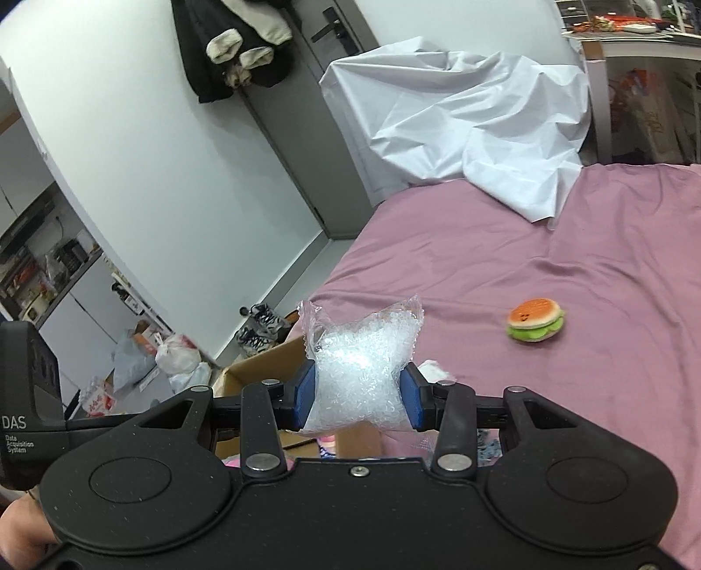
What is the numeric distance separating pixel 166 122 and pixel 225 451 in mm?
1349

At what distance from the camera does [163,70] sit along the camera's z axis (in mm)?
988

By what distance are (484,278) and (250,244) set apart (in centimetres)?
127.1

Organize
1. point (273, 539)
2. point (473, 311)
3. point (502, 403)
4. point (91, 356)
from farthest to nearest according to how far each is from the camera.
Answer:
1. point (91, 356)
2. point (473, 311)
3. point (502, 403)
4. point (273, 539)

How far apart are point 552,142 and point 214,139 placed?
1322mm

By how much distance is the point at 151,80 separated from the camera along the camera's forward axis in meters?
0.961

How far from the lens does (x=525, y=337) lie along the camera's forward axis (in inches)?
11.33

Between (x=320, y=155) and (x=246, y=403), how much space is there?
149.1cm

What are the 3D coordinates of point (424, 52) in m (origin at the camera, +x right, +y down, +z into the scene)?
(0.178, -0.642, 0.708)

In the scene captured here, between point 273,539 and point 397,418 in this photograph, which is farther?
point 397,418

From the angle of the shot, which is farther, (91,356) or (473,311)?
(91,356)

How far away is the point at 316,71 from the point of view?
3.532ft

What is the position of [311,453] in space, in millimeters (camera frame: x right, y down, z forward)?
(-53, 185, 332)

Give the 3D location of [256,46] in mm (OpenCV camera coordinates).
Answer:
(-369, -867, 888)

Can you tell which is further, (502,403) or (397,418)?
(397,418)

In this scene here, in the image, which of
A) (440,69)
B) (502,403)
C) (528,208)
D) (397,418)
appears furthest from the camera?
(440,69)

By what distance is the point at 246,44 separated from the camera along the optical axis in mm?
871

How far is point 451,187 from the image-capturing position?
0.595m

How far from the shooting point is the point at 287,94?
1.221 meters

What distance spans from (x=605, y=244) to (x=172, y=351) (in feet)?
4.776

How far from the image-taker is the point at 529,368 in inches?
11.00

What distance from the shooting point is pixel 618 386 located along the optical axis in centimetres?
20.8

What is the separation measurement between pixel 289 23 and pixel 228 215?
0.879m
